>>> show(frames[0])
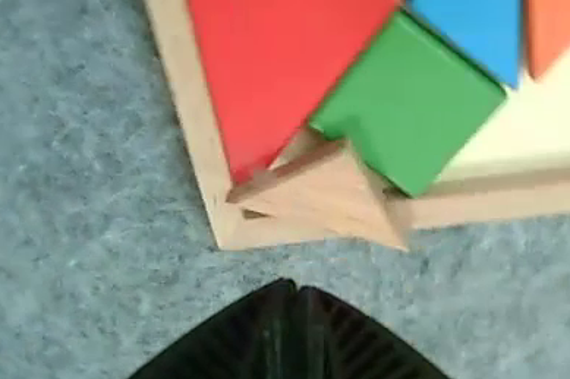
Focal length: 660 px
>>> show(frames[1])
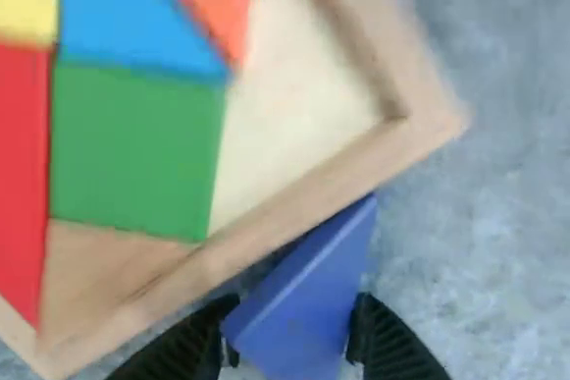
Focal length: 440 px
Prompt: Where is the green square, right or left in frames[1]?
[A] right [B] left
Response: B

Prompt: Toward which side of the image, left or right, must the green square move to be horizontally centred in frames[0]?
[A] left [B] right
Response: A

